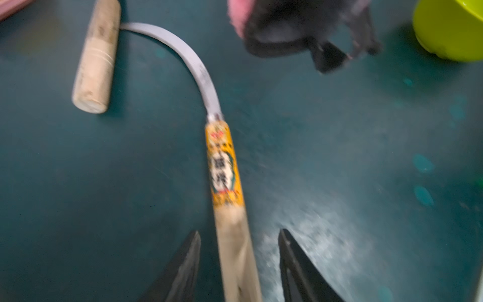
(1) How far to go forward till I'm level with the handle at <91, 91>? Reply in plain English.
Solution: About 0.084 m, forward only.
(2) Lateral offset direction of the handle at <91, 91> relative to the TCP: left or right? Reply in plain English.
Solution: Left.
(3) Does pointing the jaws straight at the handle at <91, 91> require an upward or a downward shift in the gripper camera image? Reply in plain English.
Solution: Camera frame says up.
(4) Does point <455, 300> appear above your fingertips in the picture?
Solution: No.
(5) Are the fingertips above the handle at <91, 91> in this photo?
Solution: No.
